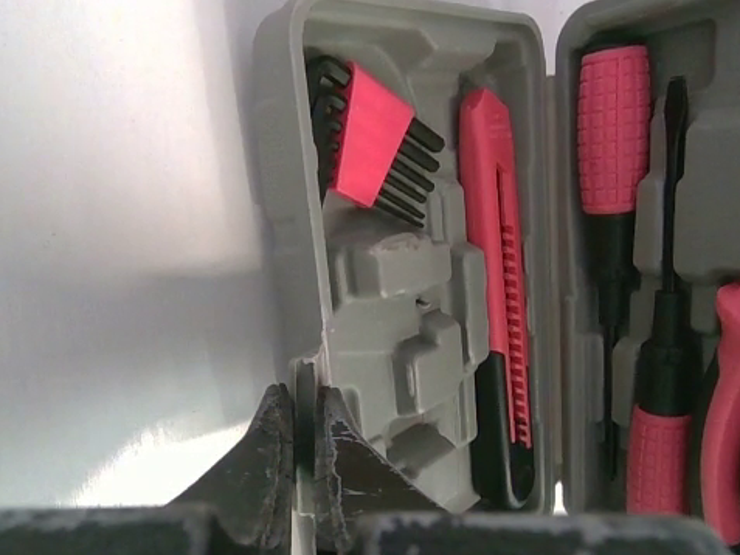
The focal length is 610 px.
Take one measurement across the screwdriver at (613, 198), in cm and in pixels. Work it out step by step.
Real size ≈ 15.0 cm
Edges: (613, 47), (613, 478)
Size in pixels = 478 − 47 = 431 px
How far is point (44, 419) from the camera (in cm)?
12.6
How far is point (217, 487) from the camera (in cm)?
8.6
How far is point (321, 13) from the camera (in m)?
0.14
